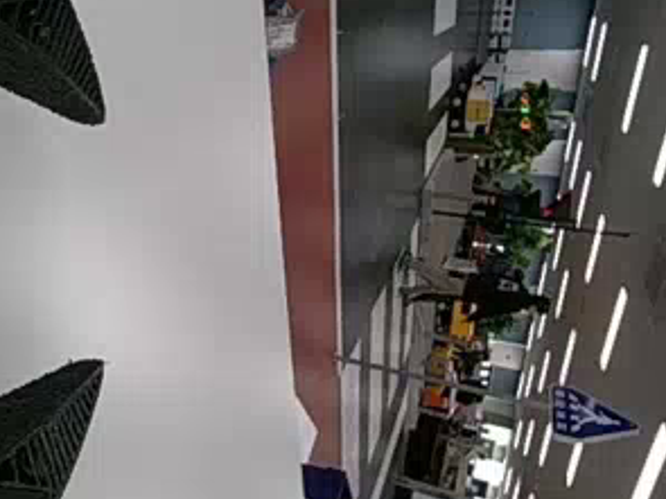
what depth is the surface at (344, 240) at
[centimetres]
373.1 cm
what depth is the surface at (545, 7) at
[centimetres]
1151.7 cm
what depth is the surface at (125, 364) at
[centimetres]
35.7 cm
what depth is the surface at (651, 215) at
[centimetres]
599.1 cm
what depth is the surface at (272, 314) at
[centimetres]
60.4 cm
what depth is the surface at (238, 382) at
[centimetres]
54.0 cm
